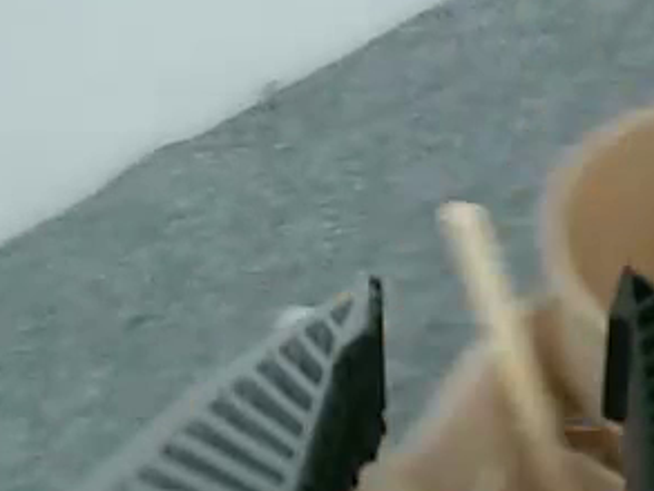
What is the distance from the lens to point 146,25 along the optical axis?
1.742 feet

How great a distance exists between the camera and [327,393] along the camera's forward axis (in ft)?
0.36

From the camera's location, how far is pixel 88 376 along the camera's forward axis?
44.0 centimetres

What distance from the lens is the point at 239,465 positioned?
0.10 metres

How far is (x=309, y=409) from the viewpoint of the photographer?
0.11 metres

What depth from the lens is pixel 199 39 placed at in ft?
1.83

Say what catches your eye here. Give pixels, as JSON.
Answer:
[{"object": "chopstick", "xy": [521, 378]}]

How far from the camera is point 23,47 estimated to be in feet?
1.62

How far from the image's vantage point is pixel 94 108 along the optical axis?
53.8 centimetres
